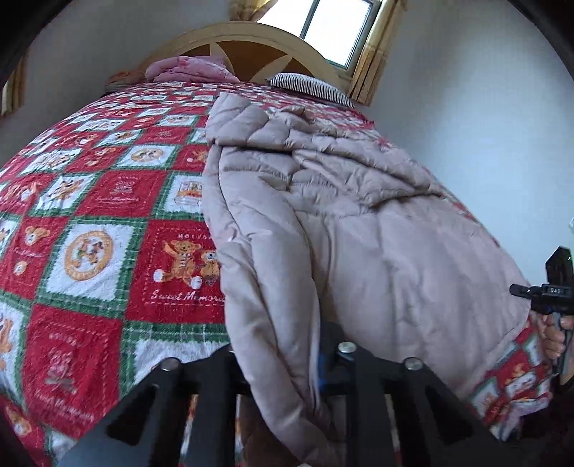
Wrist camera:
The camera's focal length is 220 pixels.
How do the surface at x=240, y=70 and the coat at x=358, y=234 compare, which is closer to the camera?
The coat at x=358, y=234
How far do you reckon the surface at x=434, y=172 is from the coat at x=358, y=234? Roughly is fine.
Around 183 centimeters
Does the gap between the lens and the surface at x=221, y=141 exceed 33 centimeters? True or false?
False
